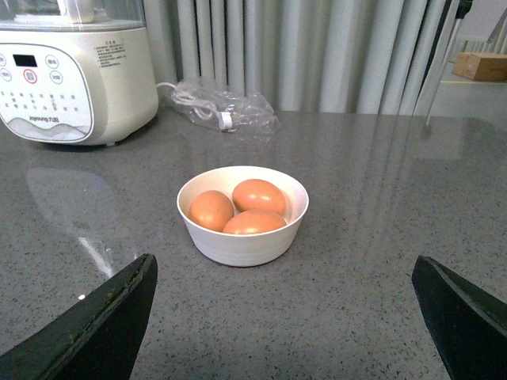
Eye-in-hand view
gripper pushed 5 cm where it points... still short of the white bowl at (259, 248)?
Yes.
how far in front of the tool tip is the egg at (249, 222), along the approach
The egg at (249, 222) is 14 cm ahead.
The egg at (249, 222) on the left side of the tool?
Yes.
